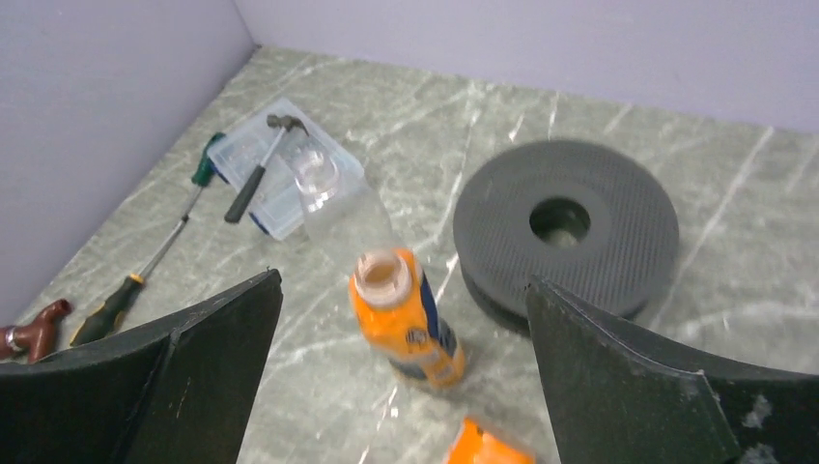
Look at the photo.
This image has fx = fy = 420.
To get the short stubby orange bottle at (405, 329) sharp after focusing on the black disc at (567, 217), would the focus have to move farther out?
No.
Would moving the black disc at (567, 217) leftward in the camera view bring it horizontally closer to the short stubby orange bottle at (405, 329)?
Yes.
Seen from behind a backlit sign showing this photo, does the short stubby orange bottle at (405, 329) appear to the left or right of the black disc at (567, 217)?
Right.
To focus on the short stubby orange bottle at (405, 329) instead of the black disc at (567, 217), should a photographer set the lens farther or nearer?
Nearer.
